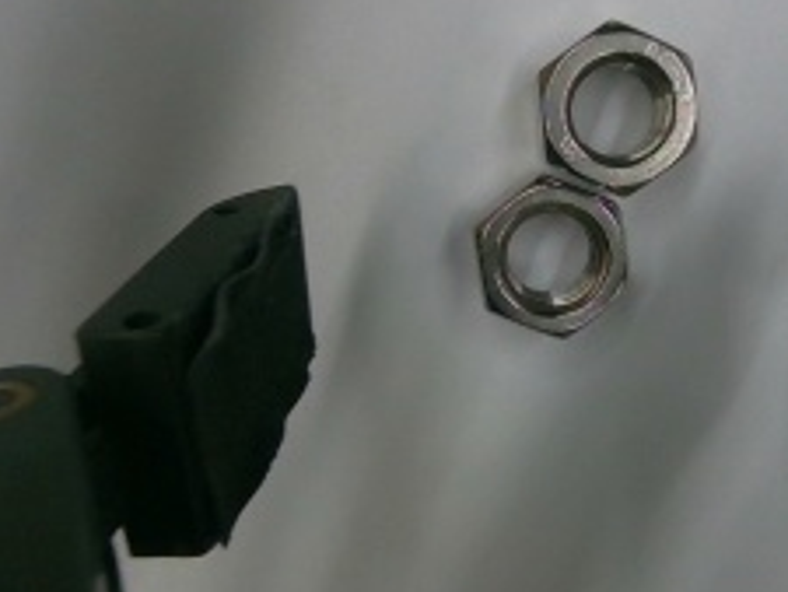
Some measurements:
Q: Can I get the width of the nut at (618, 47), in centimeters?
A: 2.3 centimeters
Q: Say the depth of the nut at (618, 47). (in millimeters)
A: 104 millimeters
